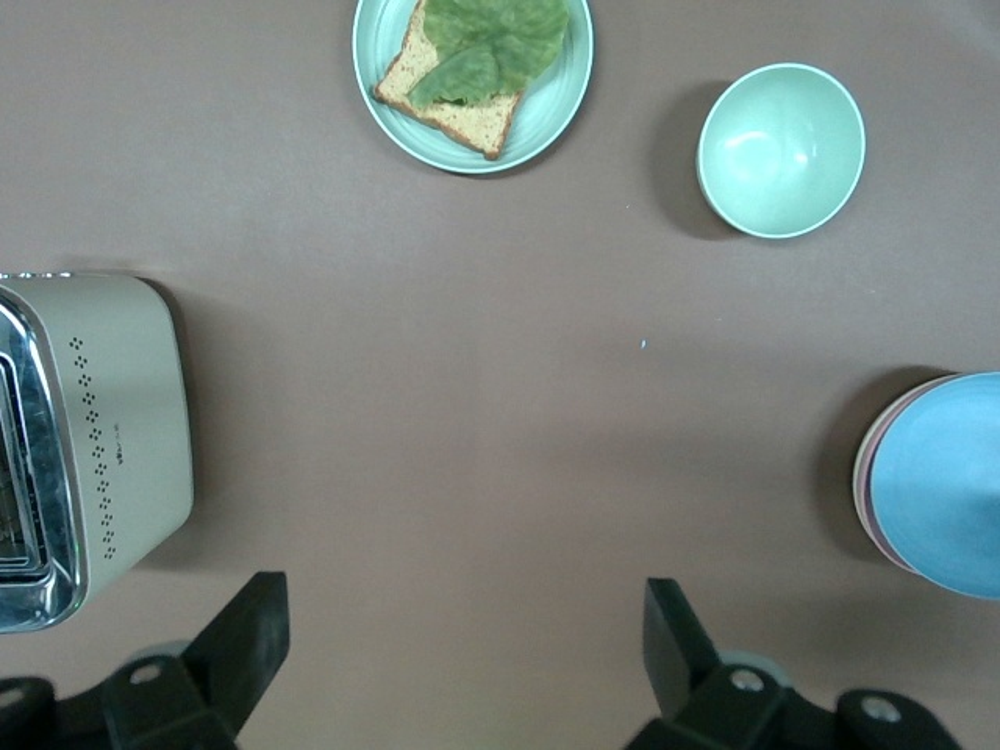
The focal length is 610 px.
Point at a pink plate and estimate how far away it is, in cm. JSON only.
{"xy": [866, 469], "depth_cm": 54.4}
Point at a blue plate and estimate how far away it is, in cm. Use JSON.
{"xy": [944, 485], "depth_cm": 57.1}
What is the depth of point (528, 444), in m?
0.58
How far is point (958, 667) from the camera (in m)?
0.63
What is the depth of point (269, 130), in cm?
52.9
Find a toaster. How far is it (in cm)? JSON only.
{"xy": [94, 436], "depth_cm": 43.3}
